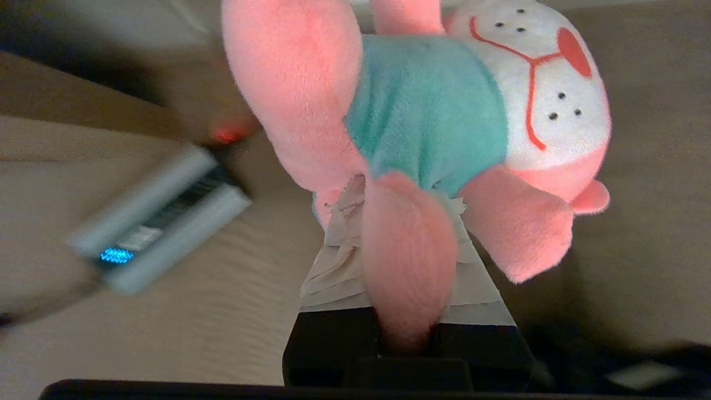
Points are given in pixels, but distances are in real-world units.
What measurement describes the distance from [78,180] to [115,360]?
0.286 meters

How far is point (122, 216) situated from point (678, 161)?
94.1 centimetres

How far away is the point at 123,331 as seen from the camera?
563 mm

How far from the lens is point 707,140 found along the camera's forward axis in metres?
0.660

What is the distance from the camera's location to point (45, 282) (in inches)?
21.34

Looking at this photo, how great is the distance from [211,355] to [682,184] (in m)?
0.891

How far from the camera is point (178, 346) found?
0.575 meters

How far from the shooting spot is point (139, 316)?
563mm

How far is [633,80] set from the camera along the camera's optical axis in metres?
0.632

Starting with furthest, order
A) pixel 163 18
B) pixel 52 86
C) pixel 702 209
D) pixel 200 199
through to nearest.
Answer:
pixel 702 209, pixel 200 199, pixel 163 18, pixel 52 86

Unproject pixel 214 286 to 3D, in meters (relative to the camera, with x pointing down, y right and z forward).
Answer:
(0.133, -0.224, 0.572)

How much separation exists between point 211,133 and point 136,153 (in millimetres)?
108

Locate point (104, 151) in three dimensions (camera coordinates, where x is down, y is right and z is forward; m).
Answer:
(-0.062, -0.304, 0.436)

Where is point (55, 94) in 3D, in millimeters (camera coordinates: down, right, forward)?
(-81, -225, 270)

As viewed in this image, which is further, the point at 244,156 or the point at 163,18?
the point at 244,156

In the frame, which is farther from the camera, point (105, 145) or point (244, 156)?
point (244, 156)

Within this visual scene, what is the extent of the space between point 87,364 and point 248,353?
246 mm

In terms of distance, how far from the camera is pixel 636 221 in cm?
65.7

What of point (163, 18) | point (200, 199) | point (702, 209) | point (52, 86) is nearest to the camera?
point (52, 86)

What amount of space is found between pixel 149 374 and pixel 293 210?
13.74 inches

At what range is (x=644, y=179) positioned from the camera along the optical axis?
65.2cm

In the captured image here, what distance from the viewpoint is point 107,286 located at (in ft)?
1.814

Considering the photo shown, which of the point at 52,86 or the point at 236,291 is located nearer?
the point at 52,86
